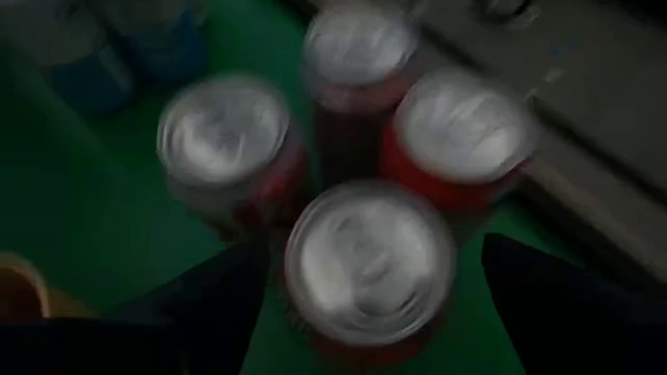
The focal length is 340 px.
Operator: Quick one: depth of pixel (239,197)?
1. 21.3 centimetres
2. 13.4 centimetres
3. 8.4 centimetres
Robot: 2.
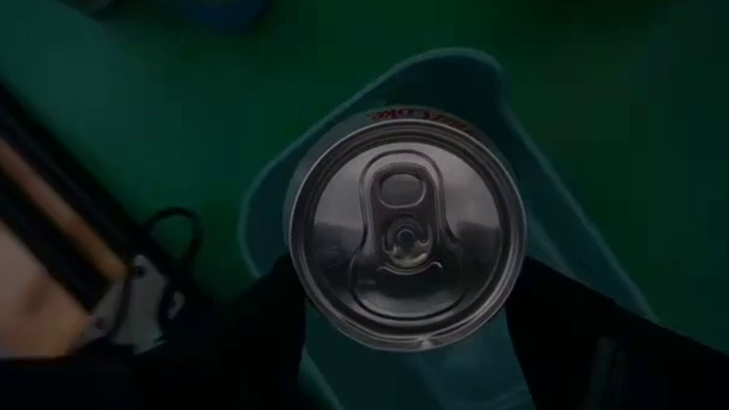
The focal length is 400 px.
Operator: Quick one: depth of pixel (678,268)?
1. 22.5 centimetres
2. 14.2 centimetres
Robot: 1.
